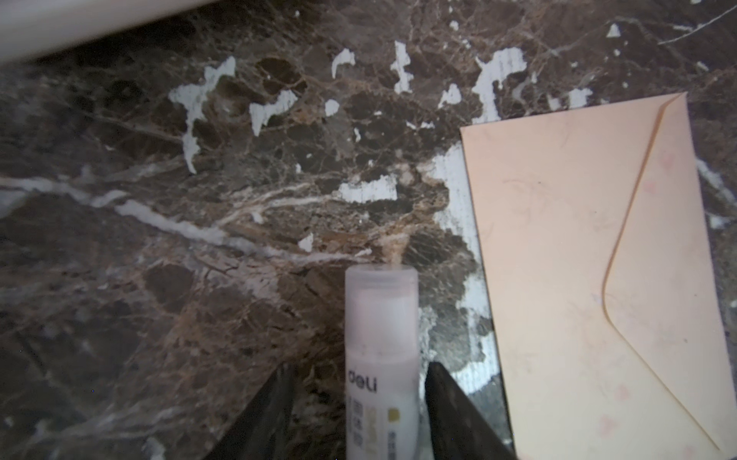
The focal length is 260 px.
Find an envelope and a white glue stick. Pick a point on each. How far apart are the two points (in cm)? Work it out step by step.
Envelope: pixel (589, 209), depth ≈ 11.4 cm
White glue stick: pixel (382, 302), depth ≈ 8.1 cm
Gap in the image plane ≈ 9.9 cm
Depth gap = 11.4 − 8.1 = 3.3 cm
Straight-line distance = √(gap in the image plane² + depth gap²) = √(9.9² + 3.3²) = 10.4 cm
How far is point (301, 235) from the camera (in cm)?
10.0
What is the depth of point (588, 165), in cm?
11.4
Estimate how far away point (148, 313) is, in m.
0.093
